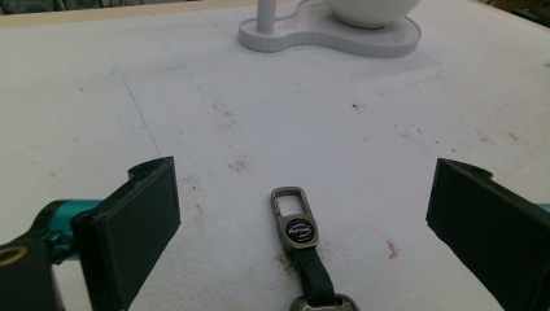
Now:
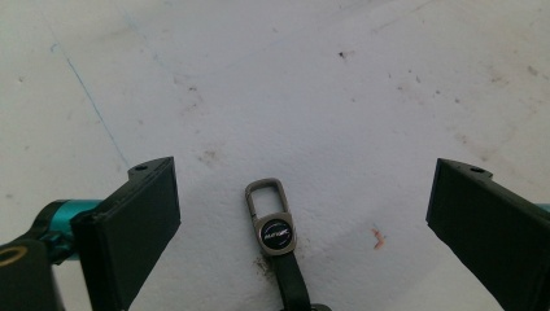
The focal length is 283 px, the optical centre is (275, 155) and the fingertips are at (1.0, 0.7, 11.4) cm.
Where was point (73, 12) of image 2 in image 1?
[134, 50]
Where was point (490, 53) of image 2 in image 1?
[477, 120]
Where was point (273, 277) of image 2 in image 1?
[294, 273]
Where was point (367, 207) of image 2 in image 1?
[381, 223]
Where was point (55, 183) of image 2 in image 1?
[97, 169]
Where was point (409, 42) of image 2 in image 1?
[409, 104]
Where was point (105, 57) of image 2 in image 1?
[156, 83]
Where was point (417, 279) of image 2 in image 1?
[431, 290]
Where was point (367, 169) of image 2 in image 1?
[380, 192]
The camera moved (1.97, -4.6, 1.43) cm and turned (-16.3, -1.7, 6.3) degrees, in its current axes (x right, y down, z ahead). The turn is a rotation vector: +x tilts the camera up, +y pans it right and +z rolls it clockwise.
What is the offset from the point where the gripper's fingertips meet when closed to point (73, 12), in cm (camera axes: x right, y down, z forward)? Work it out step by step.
In image 1: (134, 50)
Lens distortion: small
With the camera's turn undone = (134, 50) rotated by (16.3, 1.7, -6.3) degrees = (106, -33)
Disparity in y = -33 − 12 = -45 px
Pixels from centre = -33 − 155 = -188 px
Depth = (focal length × move down − pixels from centre × move ahead) ÷ disparity = (283 × (-4.6) − (-188) × 1.43) ÷ (-45) = (-1301.8 − (-268.84)) ÷ (-45) = -1032.96 ÷ (-45) = 23.0 cm
Right of the camera ≈ -16.7 cm
Down from the camera ≈ -11.9 cm
From the fingertips = (right, down, depth) − fingertips = (-16.7, -11.9, 23.0) − (1.0, 0.7, 11.4) = (-17.7, -12.6, 11.6) cm
Between the fingers? no
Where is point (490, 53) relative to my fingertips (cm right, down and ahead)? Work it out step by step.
In image 1: (477, 120)
Lens distortion: small
With the camera's turn undone = (477, 120) rotated by (16.3, 1.7, -6.3) degrees = (500, 5)
Disparity in y = 5 − 53 = -48 px
Pixels from centre = 5 − 155 = -150 px
Depth = (focal length × move down − pixels from centre × move ahead) ÷ disparity = (283 × (-4.6) − (-150) × 1.43) ÷ (-48) = (-1301.8 − (-214.5)) ÷ (-48) = -1087.3 ÷ (-48) = 22.7 cm
Right of the camera ≈ 17.5 cm
Down from the camera ≈ -8.3 cm
From the fingertips = (right, down, depth) − fingertips = (17.5, -8.3, 22.7) − (1.0, 0.7, 11.4) = (16.5, -9.0, 11.3) cm
Between the fingers? no
